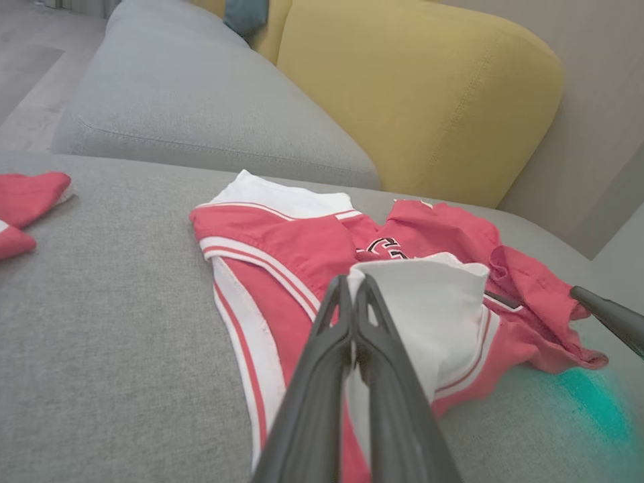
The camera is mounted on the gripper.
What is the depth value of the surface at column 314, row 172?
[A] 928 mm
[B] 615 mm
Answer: B
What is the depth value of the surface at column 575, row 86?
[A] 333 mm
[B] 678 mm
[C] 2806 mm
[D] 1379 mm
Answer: B
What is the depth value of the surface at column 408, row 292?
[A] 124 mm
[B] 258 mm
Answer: A
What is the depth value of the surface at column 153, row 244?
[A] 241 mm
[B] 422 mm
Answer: A
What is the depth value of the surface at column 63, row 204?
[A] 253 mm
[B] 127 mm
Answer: A
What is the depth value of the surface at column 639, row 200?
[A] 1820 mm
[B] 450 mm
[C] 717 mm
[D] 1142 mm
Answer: C
